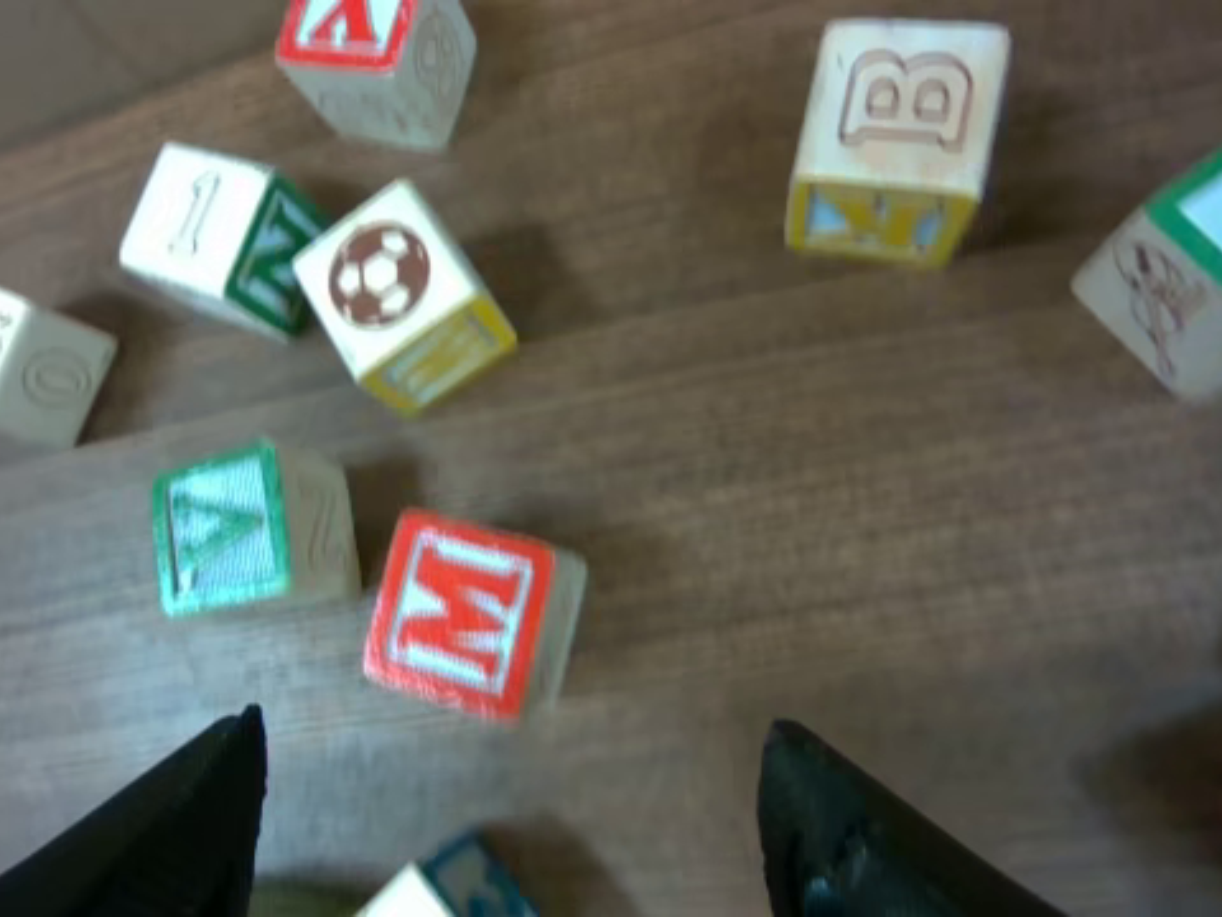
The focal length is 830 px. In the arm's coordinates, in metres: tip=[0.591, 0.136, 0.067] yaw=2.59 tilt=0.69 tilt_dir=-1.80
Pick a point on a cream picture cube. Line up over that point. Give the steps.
Cream picture cube: at (6, 365)
Spot straight below the gripper: (603, 711)
Offset right in the image ≈ -0.130 m
Offset up in the image ≈ 0.072 m
Image right, in the arm's axes = (cos(yaw), sin(yaw)) = (cos(2.59), sin(2.59)) = (-0.852, 0.524)
Image up, in the arm's axes = (-sin(yaw), cos(yaw)) = (-0.524, -0.852)
Move = offset right * image right + offset up * image up = -0.130 * (-0.852, 0.524) + 0.072 * (-0.524, -0.852) = (0.073, -0.129) m
Goal = tip + move = (0.591, 0.136) + (0.073, -0.129) = (0.664, 0.007) m
Distance to move = sqrt(0.073^2 + (-0.129)^2) = 0.148 m
Lined up to begin with (within 0.02 m)? 0.148 >= 0.02, so no
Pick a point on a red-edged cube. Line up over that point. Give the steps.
Red-edged cube: at (482, 589)
Spot straight below the gripper: (603, 711)
Offset right in the image ≈ -0.016 m
Offset up in the image ≈ 0.022 m
Image right, in the arm's axes = (cos(yaw), sin(yaw)) = (cos(2.59), sin(2.59)) = (-0.852, 0.524)
Image up, in the arm's axes = (-sin(yaw), cos(yaw)) = (-0.524, -0.852)
Move = offset right * image right + offset up * image up = -0.016 * (-0.852, 0.524) + 0.022 * (-0.524, -0.852) = (0.002, -0.027) m
Goal = tip + move = (0.591, 0.136) + (0.002, -0.027) = (0.593, 0.109) m
Distance to move = sqrt(0.002^2 + (-0.027)^2) = 0.027 m
Lined up to begin with (within 0.02 m)? 0.027 >= 0.02, so no
